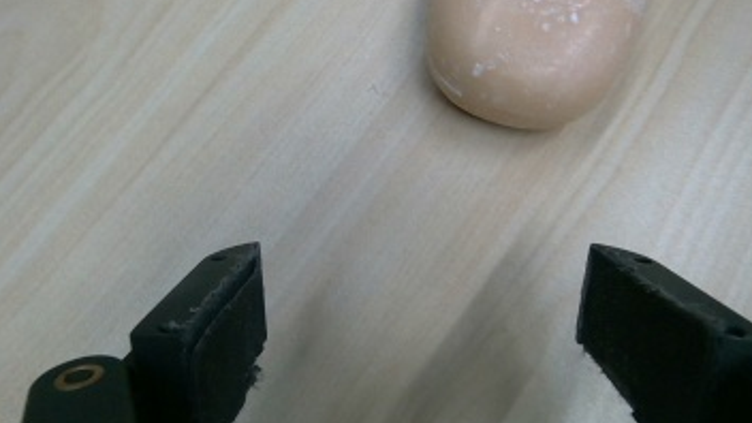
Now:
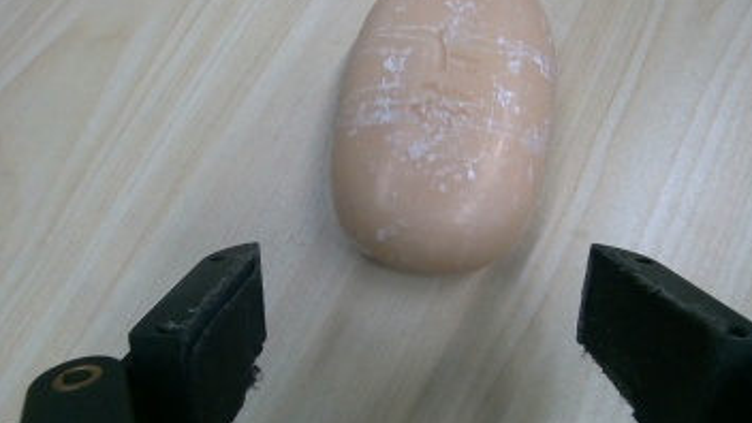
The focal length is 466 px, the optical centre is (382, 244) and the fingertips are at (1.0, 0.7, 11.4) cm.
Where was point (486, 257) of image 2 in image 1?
[576, 104]
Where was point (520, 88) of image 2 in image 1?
out of view
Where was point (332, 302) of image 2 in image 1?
[409, 148]
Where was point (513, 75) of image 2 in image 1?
out of view
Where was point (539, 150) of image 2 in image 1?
[637, 12]
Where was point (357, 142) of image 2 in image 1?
out of view
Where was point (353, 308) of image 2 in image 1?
[428, 158]
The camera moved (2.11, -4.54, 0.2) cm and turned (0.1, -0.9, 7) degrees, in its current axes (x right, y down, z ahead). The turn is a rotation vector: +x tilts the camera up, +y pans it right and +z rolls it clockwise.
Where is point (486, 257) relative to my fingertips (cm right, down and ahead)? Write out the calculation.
Match in image 1: (576, 104)
Lens distortion: small
With the camera's turn undone = (576, 104) rotated by (-0.1, 0.9, -7) degrees = (566, 81)
Disparity in y = 81 - 257 = -176 px
Pixels from centre = 81 - 244 = -163 px
Depth = (focal length × move down - pixels from centre × move ahead) / disparity = (466 × (-4.54) - (-163) × 0.2) / (-176) = (-2115.64 - (-32.6)) / (-176) = -2083.04 / (-176) = 11.8 cm
Right of the camera = (x - centre x) × depth / focal length = (486 - 382) × 11.8 / 466 = 2.6 cm
Down from the camera = (y - centre y) × depth / focal length = (257 - 244) × 11.8 / 466 = 0.3 cm
Offset = (right, down, depth) - fingertips = (2.6, 0.3, 11.8) - (1.0, 0.7, 11.4) = (1.6, -0.4, 0.4) cm
Would the fingertips close on that exact spot? maybe
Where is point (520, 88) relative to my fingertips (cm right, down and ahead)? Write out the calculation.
Match in image 1: out of view, so can't triangulate
Depth ≈ 12.0 cm
Right of the camera = (x - centre x) × depth / focal length = (520 - 382) × 12.0 / 466 = 3.6 cm
Down from the camera = (y - centre y) × depth / focal length = (88 - 244) × 12.0 / 466 = -4.0 cm
Offset = (right, down, depth) - fingertips = (3.6, -4.0, 12.0) - (1.0, 0.7, 11.4) = (2.6, -4.7, 0.6) cm
Would the fingertips close on that exact spot? no
